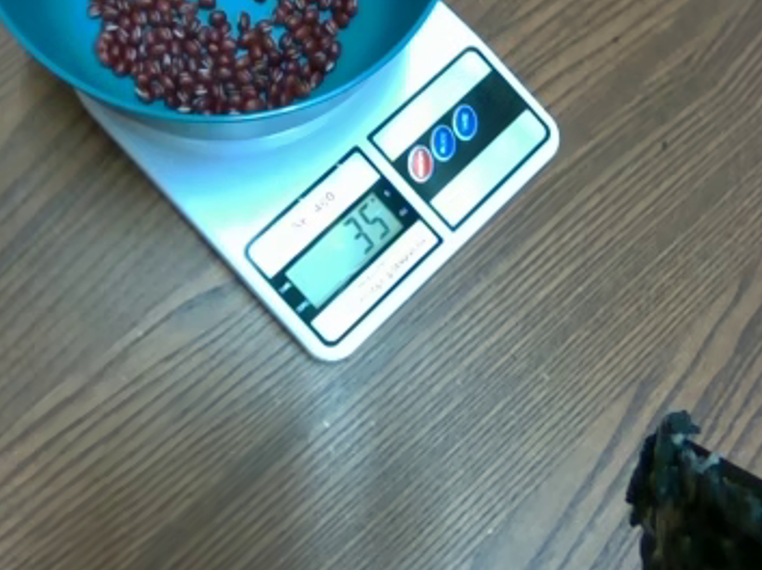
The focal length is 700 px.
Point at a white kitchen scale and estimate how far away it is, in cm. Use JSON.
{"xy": [337, 206], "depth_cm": 29.7}
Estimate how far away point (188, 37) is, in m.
0.283
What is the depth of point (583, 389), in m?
0.306
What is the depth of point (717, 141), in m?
0.339
